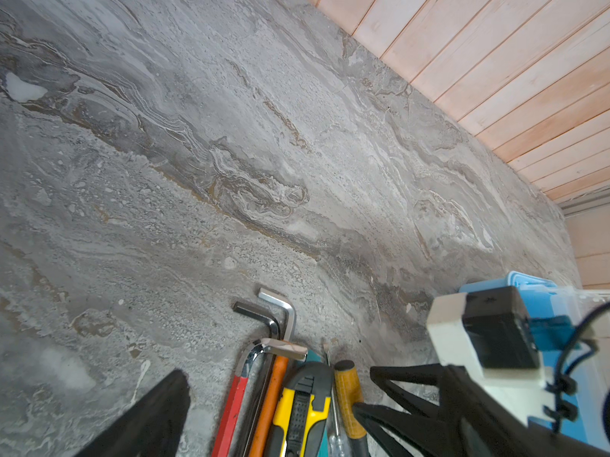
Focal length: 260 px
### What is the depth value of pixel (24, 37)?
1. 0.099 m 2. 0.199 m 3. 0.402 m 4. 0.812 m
2.

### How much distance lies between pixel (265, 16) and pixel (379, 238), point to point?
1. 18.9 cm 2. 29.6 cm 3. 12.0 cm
2.

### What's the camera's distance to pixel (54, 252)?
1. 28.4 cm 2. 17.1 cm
2.

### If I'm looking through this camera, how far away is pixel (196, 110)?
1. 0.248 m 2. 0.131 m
1.

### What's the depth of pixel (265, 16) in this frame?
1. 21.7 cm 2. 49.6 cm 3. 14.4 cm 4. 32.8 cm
4.

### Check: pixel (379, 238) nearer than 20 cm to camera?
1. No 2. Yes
1.

